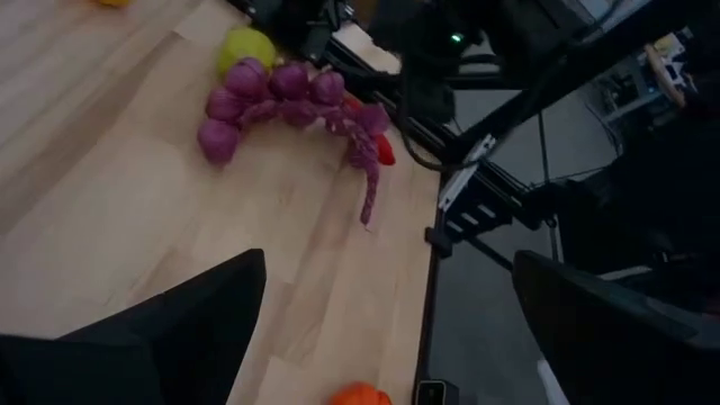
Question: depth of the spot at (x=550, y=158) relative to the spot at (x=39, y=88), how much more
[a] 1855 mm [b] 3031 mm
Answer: [b]

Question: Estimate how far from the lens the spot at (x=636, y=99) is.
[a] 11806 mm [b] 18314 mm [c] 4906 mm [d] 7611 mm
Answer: [c]

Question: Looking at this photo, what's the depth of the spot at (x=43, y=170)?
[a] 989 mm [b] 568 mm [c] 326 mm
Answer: [c]

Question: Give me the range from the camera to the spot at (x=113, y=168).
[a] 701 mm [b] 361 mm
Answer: [b]

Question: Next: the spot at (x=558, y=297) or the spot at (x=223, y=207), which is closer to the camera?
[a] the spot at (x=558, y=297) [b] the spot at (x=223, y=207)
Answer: [a]

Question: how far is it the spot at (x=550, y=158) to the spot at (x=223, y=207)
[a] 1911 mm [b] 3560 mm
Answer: [b]

